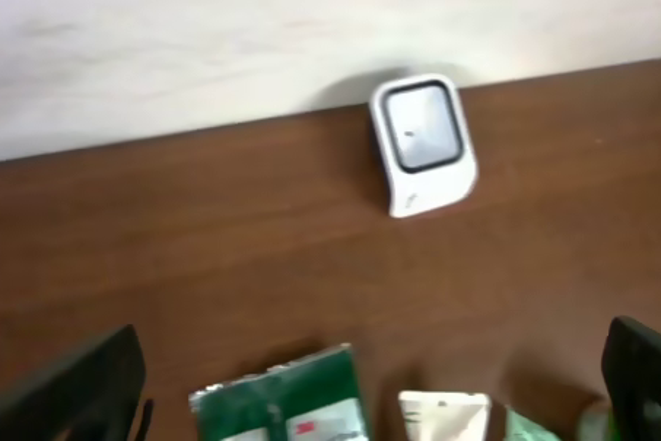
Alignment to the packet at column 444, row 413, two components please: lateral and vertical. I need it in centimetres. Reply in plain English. The in-plane displacement between the gripper axis and the packet at column 444, row 413 amounts to 5.8 centimetres right and 28.3 centimetres down.
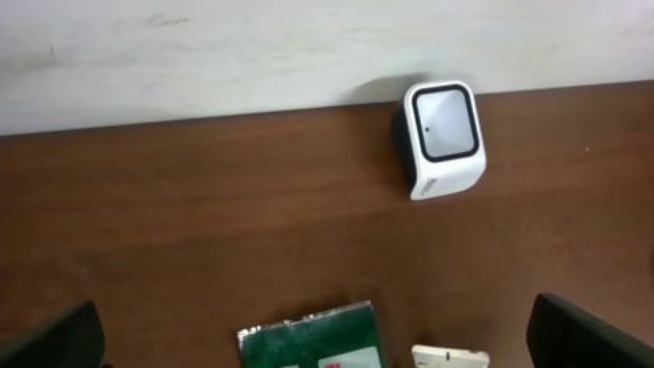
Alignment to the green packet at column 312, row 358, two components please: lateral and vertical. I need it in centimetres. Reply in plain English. The in-plane displacement between the gripper axis and the green packet at column 312, row 358 amounts to 0.8 centimetres left and 29.2 centimetres down.
